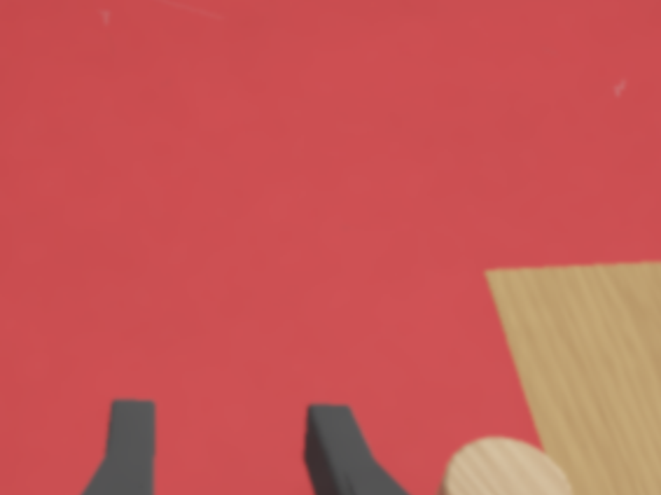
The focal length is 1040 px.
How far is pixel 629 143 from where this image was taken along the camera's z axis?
41.0cm

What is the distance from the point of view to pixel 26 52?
409 mm

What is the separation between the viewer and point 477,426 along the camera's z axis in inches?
12.47

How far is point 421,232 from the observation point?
0.367 meters

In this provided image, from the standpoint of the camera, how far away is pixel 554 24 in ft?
1.495

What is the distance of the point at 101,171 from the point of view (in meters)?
0.370

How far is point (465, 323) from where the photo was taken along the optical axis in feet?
1.124
